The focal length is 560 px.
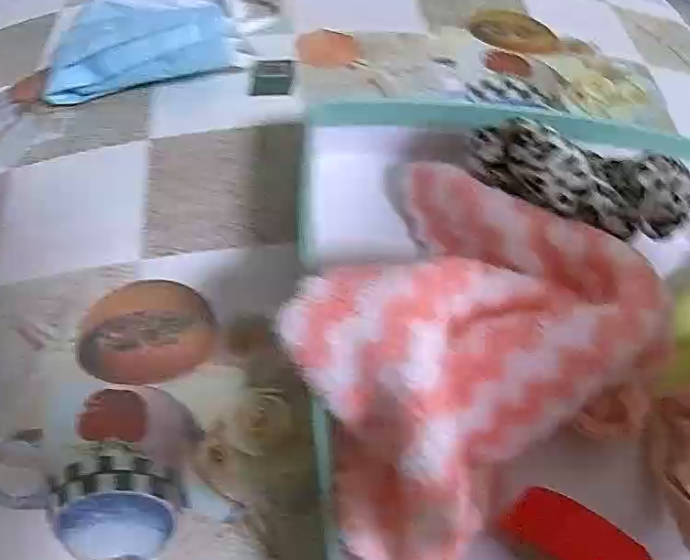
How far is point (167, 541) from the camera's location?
0.160 m

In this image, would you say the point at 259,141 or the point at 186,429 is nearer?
the point at 186,429

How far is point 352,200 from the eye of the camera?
216 millimetres

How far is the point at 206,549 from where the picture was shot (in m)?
0.160

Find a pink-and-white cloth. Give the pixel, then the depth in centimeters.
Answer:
(474,382), 14.5 centimeters

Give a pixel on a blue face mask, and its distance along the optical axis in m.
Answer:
[135,39], 0.224 m

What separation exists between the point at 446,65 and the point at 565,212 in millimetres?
119

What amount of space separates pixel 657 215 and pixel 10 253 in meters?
0.252

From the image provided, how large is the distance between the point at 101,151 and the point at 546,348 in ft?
0.642

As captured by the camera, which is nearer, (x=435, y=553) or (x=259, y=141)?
(x=435, y=553)

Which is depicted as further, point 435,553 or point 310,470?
point 310,470

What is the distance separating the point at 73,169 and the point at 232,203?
7.6cm

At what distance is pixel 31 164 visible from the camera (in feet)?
0.734

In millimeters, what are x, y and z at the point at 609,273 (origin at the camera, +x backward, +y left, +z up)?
(-160, -80, 5)

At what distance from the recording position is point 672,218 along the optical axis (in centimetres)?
19.1

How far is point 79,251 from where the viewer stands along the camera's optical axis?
0.205 metres

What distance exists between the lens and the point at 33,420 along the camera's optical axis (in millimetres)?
174

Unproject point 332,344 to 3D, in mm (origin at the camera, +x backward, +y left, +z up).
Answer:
(-143, 3, -16)

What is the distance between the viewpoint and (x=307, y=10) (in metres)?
0.275
